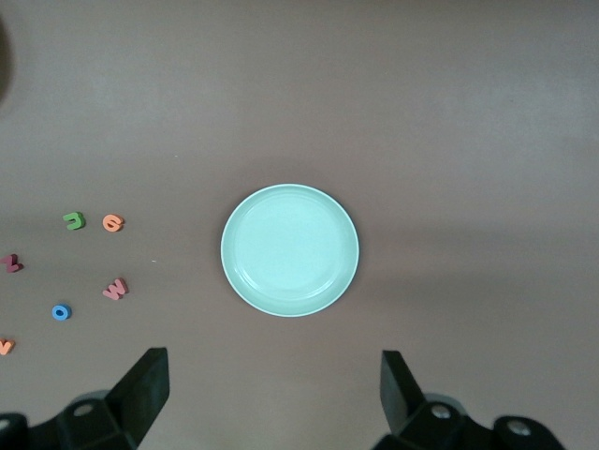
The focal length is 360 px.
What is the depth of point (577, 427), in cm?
60.3
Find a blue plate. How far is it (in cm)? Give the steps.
Position in the image: (290, 250)
Edges: (221, 250), (357, 250)
Size in the image = 357 - 221 = 136 px
Real size: about 19.8 cm
Depth = focal length * real size / size in the image = 360 * 19.8 / 136 = 52.4 cm
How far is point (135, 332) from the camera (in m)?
0.576
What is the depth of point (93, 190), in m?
0.529
